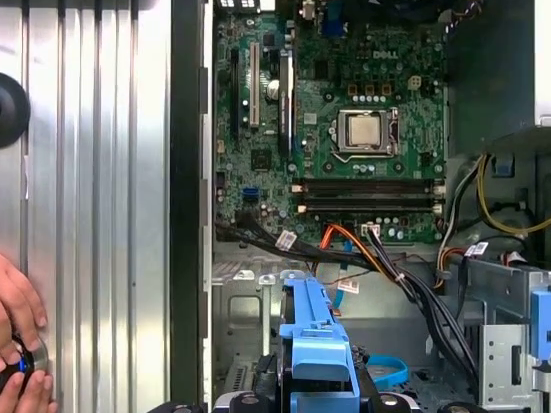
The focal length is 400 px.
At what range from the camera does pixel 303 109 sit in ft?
1.391

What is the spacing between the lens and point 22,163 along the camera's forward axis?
44.6cm

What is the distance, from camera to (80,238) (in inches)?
17.39

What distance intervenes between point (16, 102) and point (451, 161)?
0.481m

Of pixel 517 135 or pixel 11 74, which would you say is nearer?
pixel 517 135

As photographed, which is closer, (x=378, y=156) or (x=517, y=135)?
(x=517, y=135)

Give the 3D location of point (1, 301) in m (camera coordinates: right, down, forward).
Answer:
(-0.277, 0.096, 0.402)

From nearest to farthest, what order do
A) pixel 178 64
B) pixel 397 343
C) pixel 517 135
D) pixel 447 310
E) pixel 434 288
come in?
pixel 178 64, pixel 517 135, pixel 447 310, pixel 434 288, pixel 397 343

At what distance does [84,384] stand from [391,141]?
0.429m

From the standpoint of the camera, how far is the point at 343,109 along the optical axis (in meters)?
0.423

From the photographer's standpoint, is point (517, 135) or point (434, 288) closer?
point (517, 135)

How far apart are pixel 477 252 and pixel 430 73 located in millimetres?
201

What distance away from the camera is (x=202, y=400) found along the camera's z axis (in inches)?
10.43

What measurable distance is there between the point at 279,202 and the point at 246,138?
0.076 metres

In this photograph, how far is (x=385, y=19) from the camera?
0.373m

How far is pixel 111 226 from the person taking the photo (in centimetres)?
44.1

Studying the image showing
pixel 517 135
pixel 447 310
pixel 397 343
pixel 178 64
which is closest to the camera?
pixel 178 64

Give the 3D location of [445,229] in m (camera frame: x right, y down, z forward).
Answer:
(0.181, 0.025, 0.416)

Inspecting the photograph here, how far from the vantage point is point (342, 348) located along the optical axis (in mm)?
128

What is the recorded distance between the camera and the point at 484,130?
35.3 centimetres

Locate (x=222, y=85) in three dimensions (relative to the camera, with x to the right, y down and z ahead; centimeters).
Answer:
(-5.6, -12.8, 42.5)

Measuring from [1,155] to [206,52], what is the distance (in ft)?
1.023

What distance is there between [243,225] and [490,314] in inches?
9.25
